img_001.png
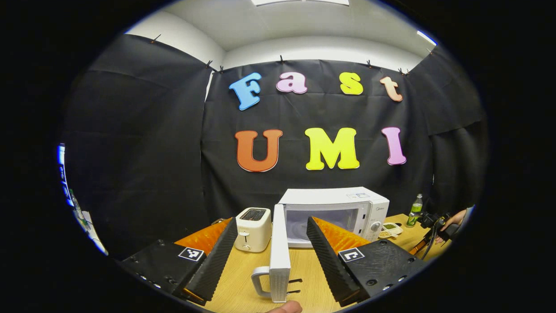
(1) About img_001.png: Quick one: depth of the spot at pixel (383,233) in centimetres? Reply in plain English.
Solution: 42.0 cm or so.
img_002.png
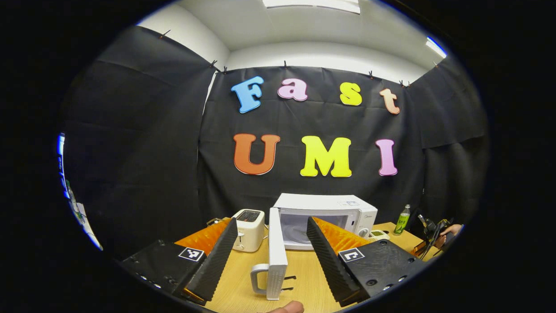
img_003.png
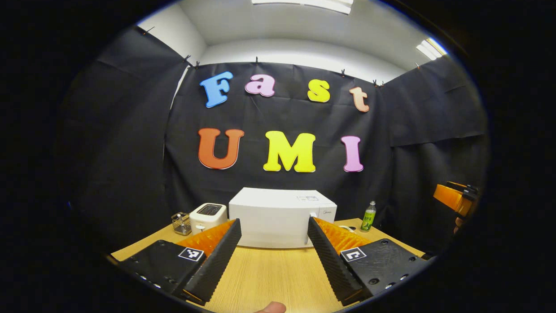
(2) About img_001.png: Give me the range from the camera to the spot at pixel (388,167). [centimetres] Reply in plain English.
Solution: About 70.0 cm from the camera.
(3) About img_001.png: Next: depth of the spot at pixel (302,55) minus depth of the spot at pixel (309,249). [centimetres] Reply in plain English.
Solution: Estimated 52.1 cm.
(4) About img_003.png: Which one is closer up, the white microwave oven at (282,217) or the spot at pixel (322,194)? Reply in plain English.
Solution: That's the white microwave oven at (282,217).
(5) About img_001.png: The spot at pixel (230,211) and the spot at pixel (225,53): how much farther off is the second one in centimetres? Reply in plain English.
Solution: The spot at pixel (225,53) is 30.7 cm farther back.
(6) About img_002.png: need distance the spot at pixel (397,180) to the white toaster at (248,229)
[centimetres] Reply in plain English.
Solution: I'd say 99.5 cm.
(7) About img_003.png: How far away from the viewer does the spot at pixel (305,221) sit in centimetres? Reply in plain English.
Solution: 45.1 cm, roughly.
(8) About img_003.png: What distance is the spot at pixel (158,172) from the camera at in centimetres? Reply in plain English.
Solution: It's about 64.5 cm away.
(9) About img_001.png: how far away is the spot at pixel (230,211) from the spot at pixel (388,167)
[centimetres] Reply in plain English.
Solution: ~106.2 cm
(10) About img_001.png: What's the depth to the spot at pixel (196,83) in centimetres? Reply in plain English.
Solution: The camera is 76.7 cm from the spot at pixel (196,83).
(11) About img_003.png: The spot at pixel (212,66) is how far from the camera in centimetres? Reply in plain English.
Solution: Looks like 86.7 cm.
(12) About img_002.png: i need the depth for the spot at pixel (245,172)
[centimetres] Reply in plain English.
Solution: Somewhere near 84.8 cm.
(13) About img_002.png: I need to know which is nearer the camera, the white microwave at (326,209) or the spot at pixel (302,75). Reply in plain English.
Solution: That's the white microwave at (326,209).
